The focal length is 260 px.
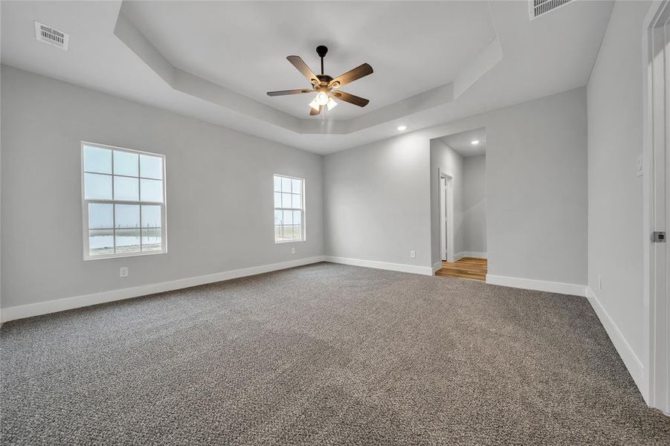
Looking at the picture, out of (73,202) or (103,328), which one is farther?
(73,202)

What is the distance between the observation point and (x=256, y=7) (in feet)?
7.57

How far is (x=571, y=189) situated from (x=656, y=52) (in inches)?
96.4

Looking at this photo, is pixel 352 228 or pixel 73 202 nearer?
pixel 73 202

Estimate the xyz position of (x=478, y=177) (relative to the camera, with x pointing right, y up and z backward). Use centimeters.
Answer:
(372, 118, -672)

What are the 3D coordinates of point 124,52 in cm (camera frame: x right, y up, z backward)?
(-204, 165, -251)

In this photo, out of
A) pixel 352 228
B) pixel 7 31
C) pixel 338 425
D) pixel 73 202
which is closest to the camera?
pixel 338 425

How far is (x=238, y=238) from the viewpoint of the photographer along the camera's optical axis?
4703 mm

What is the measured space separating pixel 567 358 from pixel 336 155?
17.2 feet

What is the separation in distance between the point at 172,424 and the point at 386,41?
140 inches

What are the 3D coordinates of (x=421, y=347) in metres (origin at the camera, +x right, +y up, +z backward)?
(0.68, -0.98, -2.04)

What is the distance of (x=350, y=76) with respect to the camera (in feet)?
8.92

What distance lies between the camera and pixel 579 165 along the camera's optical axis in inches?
130

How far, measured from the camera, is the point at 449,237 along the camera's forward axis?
6.20 m

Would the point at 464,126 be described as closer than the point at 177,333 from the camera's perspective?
No

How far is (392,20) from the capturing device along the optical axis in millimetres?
2479

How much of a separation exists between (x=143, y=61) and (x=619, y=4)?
411cm

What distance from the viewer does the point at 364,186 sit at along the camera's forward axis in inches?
221

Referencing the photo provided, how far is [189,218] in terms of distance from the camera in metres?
4.08

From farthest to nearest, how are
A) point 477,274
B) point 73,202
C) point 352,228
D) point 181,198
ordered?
1. point 352,228
2. point 477,274
3. point 181,198
4. point 73,202

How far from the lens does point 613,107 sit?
2123 millimetres

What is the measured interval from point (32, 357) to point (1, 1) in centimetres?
269

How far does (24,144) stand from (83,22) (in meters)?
1.61
